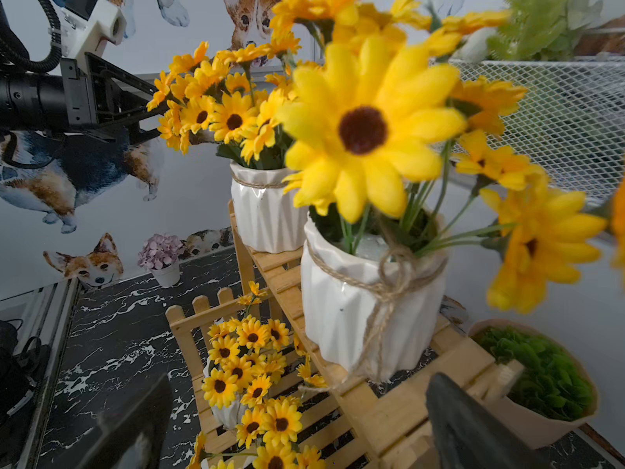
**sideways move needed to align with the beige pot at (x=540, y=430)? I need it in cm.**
right 27.1

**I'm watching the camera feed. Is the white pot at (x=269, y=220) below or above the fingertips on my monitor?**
Above.

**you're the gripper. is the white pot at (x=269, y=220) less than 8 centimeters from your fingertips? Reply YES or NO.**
NO.

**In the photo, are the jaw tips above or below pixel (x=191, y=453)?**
Above.

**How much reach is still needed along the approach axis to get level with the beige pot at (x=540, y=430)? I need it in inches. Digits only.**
4.4

